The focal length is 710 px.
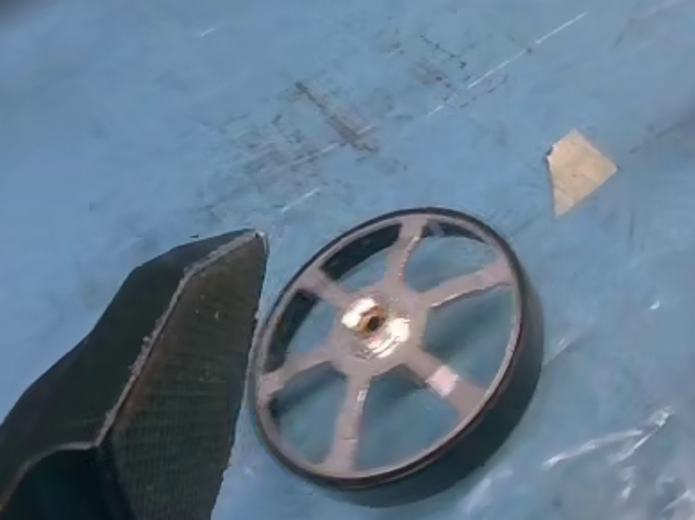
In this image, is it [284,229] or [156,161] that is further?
[156,161]

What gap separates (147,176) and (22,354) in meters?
0.08

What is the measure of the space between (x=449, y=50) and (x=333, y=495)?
18.5 cm

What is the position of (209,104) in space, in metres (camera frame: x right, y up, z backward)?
(-0.057, 0.065, -0.297)

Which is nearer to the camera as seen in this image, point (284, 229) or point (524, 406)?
point (524, 406)

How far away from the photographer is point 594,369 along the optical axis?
0.635ft

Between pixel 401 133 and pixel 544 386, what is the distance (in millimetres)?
113

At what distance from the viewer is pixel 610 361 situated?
0.19 m

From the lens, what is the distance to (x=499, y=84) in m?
0.27

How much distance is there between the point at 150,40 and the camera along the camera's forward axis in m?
0.33

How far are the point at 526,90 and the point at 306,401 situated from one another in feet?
0.47

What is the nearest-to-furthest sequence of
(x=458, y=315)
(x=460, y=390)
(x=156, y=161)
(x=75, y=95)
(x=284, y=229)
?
(x=460, y=390), (x=458, y=315), (x=284, y=229), (x=156, y=161), (x=75, y=95)

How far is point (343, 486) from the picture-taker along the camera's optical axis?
0.563ft

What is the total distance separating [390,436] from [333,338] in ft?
0.11

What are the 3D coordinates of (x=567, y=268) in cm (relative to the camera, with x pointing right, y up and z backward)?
(6.8, -0.3, -21.3)

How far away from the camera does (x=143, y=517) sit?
7.0cm

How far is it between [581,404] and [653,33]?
16.1cm

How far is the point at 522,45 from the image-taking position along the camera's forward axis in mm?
275

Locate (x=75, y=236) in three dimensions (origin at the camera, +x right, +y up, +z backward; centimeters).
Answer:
(-9.9, 0.9, -27.0)

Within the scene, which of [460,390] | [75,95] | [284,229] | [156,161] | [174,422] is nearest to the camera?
[174,422]

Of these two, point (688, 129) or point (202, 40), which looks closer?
point (688, 129)

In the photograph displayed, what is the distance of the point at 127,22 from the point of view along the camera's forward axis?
13.59 inches

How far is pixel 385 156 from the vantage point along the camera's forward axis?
0.848ft
